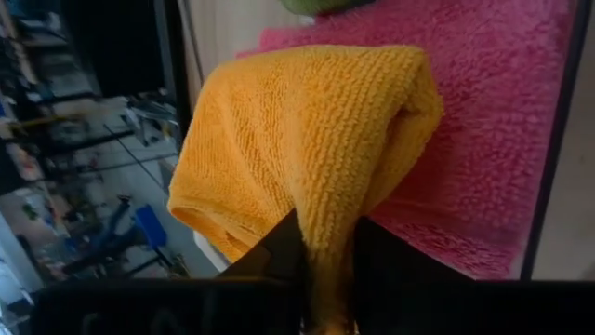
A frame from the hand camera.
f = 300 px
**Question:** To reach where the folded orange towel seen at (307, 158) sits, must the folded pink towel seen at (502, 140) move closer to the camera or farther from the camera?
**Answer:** closer

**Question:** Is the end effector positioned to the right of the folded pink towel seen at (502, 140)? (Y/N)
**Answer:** N

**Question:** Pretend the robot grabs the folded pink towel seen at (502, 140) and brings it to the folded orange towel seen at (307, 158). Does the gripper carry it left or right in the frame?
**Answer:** left

